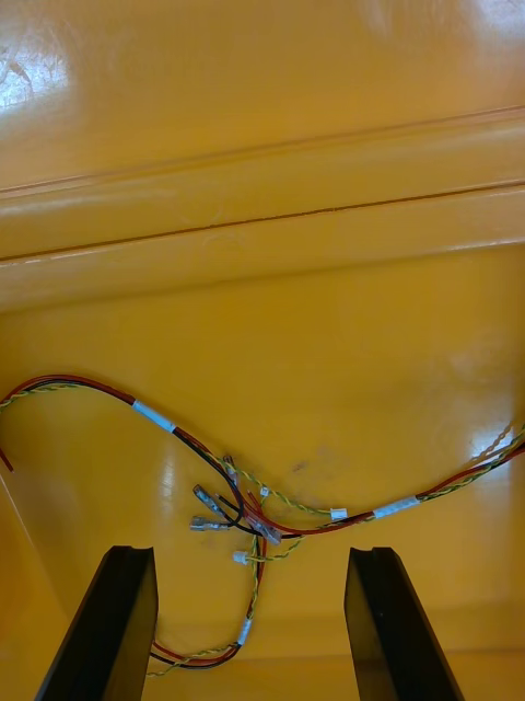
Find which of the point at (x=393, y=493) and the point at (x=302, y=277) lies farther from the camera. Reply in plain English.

The point at (x=393, y=493), it's more distant.

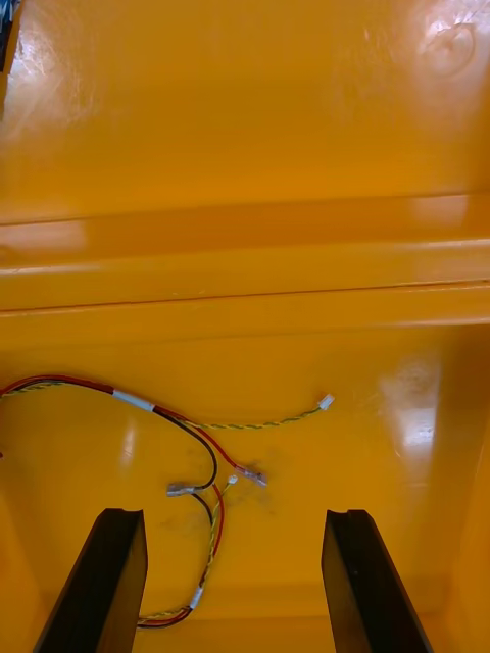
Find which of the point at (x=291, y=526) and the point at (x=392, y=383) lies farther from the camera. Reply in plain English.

The point at (x=291, y=526), it's more distant.

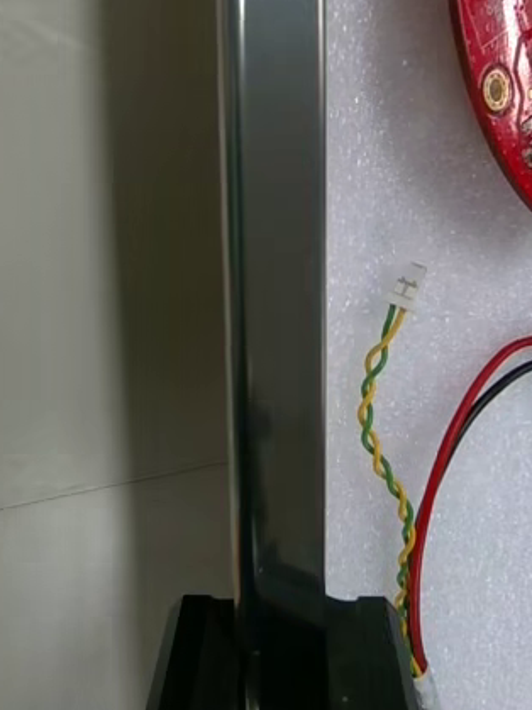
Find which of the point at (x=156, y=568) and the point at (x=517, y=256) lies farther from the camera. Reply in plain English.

The point at (x=517, y=256), it's more distant.

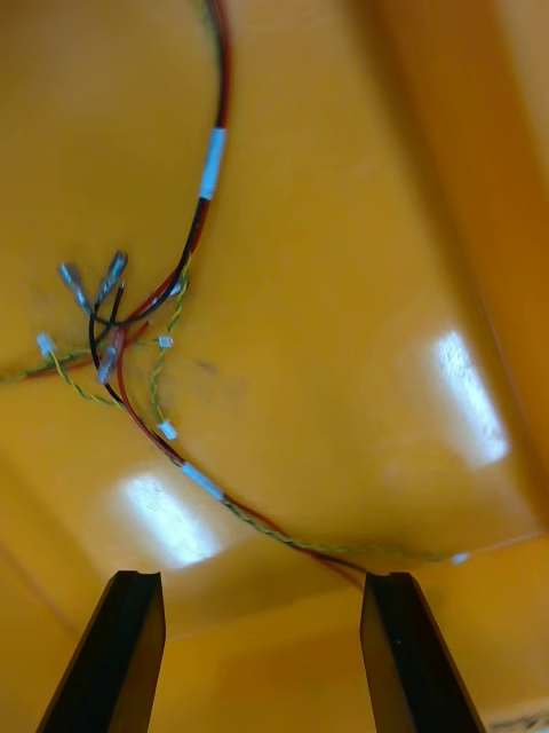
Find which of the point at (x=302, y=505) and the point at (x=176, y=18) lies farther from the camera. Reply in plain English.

The point at (x=302, y=505), it's more distant.

